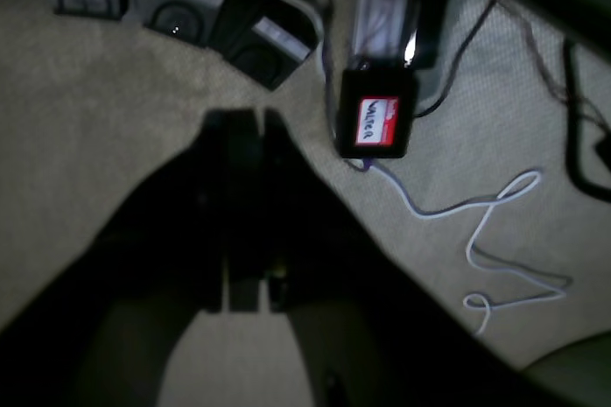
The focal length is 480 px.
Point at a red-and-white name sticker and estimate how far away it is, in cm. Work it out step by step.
Position in the image: (380, 107)
Edges: (375, 145), (378, 97)
Span in pixels = √((378 − 375)² + (145 − 97)²) = 48 px
Actual span ≈ 6.6 cm
Depth = focal length × actual span ÷ span in pixels = 480 × 6.6 ÷ 48 = 66.0 cm
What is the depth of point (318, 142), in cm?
69.5
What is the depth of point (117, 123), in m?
0.68
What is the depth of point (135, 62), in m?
0.63
